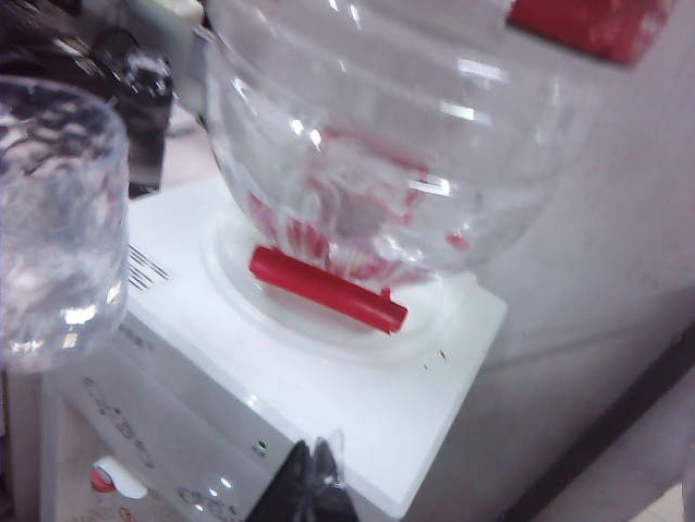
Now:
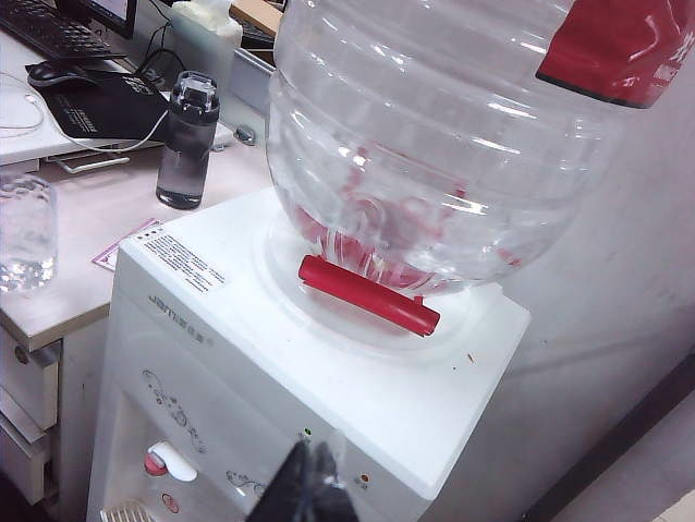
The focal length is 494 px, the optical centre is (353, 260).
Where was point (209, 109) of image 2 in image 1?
[163, 91]
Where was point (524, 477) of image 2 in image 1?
[503, 475]
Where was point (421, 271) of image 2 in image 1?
[385, 261]
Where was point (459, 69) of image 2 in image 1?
[421, 22]
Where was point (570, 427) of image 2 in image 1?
[549, 422]
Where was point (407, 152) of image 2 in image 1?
[365, 124]
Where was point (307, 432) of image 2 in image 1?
[262, 445]
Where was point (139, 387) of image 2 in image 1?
[79, 397]
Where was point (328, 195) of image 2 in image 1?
[280, 178]
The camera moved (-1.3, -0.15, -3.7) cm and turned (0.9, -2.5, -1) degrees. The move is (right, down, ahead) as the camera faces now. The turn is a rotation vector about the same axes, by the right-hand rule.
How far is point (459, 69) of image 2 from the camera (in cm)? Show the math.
In image 1: (421, 22)
Lens distortion: small
Corrected for the turn = (421, 22) rotated by (-0.9, 2.5, 1) degrees = (447, 31)
Parallax in y = 31 − 69 = -38 px
Pixels from centre = 31 − 260 = -229 px
Depth = (focal length × move down − pixels from centre × move ahead) / parallax = (494 × (-0.15) − (-229) × (-3.7)) / (-38) = (-74.1 − 847.3) / (-38) = -921.4 / (-38) = 24.2 cm
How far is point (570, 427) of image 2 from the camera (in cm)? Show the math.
In image 1: (549, 422)
Lens distortion: small
Corrected for the turn = (549, 422) rotated by (-0.9, 2.5, 1) degrees = (573, 437)
Parallax in y = 437 − 427 = 10 px
Pixels from centre = 437 − 260 = 177 px
Depth = (focal length × move down − pixels from centre × move ahead) / parallax = (494 × (-0.15) − 177 × (-3.7)) / 10 = (-74.1 − (-654.9)) / 10 = 580.8 / 10 = 58.1 cm
